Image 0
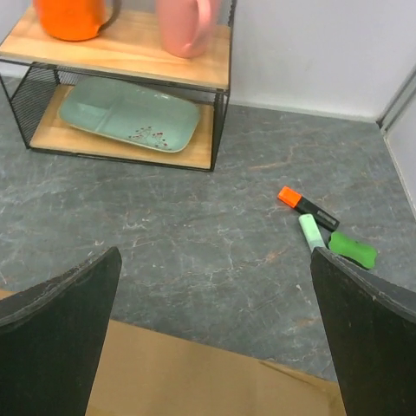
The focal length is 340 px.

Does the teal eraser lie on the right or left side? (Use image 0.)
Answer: right
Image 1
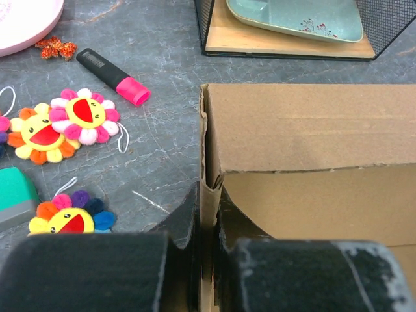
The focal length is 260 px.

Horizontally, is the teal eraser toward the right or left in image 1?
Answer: left
